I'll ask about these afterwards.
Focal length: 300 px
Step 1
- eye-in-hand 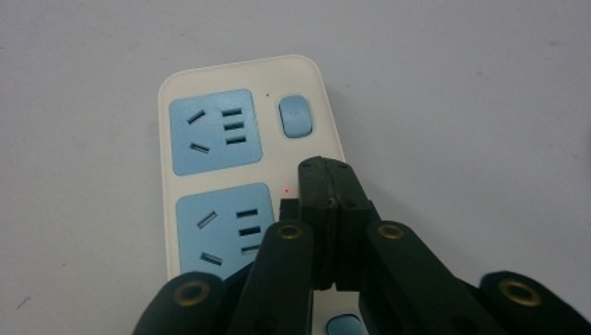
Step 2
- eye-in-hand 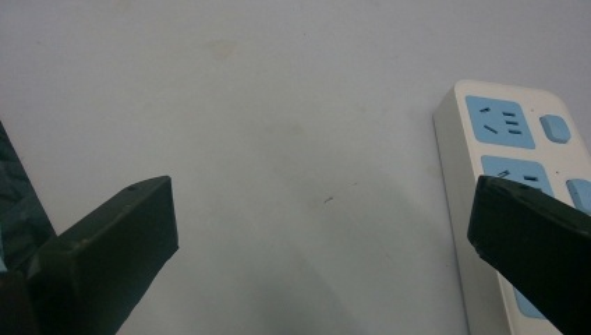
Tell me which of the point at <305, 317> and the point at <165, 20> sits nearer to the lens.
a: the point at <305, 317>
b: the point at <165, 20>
a
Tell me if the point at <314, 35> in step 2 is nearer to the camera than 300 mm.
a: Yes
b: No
a
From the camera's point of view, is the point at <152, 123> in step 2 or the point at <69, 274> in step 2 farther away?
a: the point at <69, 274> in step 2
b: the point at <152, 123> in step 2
b
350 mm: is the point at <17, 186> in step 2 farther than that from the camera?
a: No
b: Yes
a
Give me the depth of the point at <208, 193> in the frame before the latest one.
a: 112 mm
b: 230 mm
a
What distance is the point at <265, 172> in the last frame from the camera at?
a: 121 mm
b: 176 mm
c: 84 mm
b
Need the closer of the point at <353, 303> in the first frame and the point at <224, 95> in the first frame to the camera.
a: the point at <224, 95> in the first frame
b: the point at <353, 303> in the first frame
b
